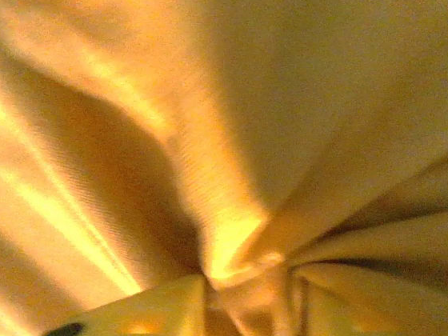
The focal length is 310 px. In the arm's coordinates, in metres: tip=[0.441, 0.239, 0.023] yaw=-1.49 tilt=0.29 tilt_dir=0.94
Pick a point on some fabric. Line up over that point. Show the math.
Fabric: pixel (286, 140)
Spot straight below the gripper: (254, 289)
Gap right in the image ~ 0.009 m
Gap up in the image ~ 0.045 m
Image right, in the arm's axes = (cos(yaw), sin(yaw)) = (cos(-1.49), sin(-1.49)) = (0.081, -0.997)
Image up, in the arm's axes = (-sin(yaw), cos(yaw)) = (0.997, 0.081)
Move = gap right * image right + gap up * image up = 0.009 * (0.081, -0.997) + 0.045 * (0.997, 0.081) = (0.046, -0.005) m
New position = tip + move = (0.441, 0.239) + (0.046, -0.005) = (0.487, 0.234) m
Distance to move = sqrt(0.046**2 + (-0.005)**2) = 0.046 m
Lined up before the move (within 0.02 m)? 0.046 >= 0.02, so no
